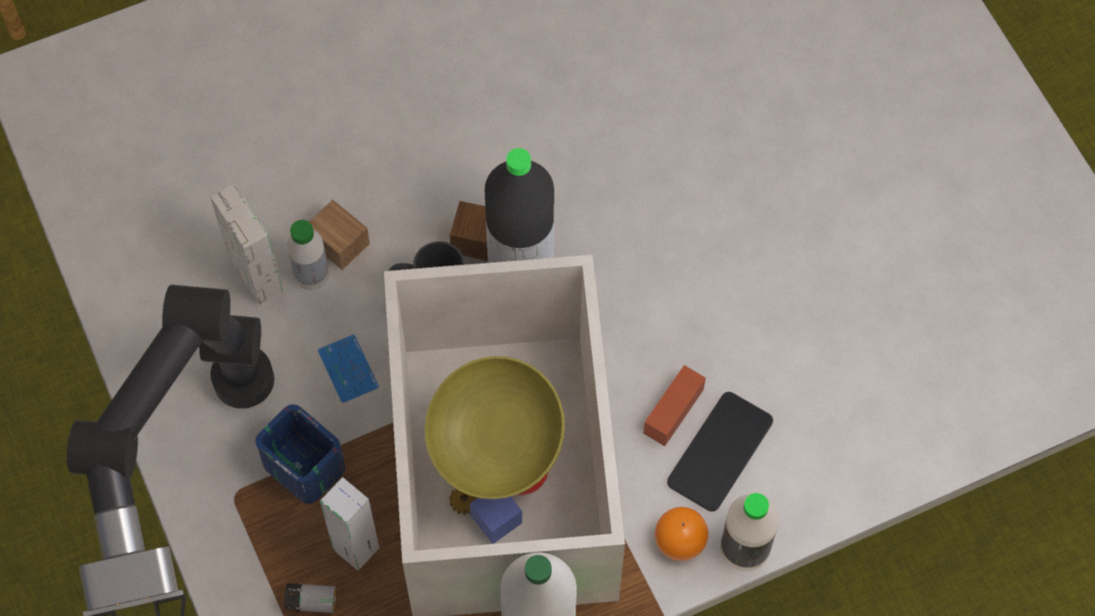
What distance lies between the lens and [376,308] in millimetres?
2820

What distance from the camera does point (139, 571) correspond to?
93.18 inches

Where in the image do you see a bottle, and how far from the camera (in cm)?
(307, 256), 274.5 cm

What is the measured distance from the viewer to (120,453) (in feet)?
7.791

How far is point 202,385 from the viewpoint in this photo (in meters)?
2.771

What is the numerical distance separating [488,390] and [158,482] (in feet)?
1.530

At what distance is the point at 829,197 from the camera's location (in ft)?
9.493

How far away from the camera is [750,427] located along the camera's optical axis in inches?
107.80

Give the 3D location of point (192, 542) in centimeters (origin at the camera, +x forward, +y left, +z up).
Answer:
(267.8, 45.3, -30.0)

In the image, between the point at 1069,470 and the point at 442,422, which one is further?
the point at 1069,470

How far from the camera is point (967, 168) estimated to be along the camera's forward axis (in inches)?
114.70

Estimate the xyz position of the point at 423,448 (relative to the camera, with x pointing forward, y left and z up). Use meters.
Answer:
(2.730, 0.161, -0.183)

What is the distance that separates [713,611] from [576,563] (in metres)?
1.053

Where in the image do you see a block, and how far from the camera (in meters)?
(470, 230), 2.810 meters

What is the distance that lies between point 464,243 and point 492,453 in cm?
36.5

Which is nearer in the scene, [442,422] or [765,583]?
[442,422]

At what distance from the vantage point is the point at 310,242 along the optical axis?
8.967 ft

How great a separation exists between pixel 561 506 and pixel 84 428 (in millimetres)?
638

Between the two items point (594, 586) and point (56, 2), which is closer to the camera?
point (594, 586)
